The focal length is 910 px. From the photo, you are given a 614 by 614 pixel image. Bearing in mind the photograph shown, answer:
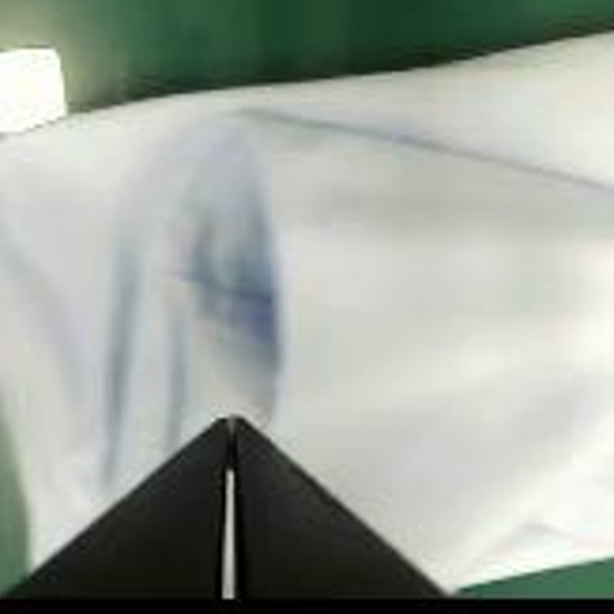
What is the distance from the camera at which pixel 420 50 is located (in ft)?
0.830

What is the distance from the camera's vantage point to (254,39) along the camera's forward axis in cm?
24.8

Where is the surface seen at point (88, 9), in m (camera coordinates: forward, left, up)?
(0.242, 0.059, 0.081)

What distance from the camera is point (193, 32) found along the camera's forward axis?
0.246m

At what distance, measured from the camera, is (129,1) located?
0.242 meters

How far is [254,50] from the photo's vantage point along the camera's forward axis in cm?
24.8

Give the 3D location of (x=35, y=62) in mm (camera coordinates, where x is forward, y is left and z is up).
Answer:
(244, 75, 68)

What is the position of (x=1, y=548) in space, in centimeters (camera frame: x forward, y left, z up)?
(28.7, 9.8, -7.8)

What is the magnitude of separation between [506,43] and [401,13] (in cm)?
3.1

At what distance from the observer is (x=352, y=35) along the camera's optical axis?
9.85 inches

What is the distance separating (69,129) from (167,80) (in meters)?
0.036

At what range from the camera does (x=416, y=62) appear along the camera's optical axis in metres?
0.253

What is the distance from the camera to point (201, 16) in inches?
9.66

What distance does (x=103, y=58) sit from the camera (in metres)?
0.245
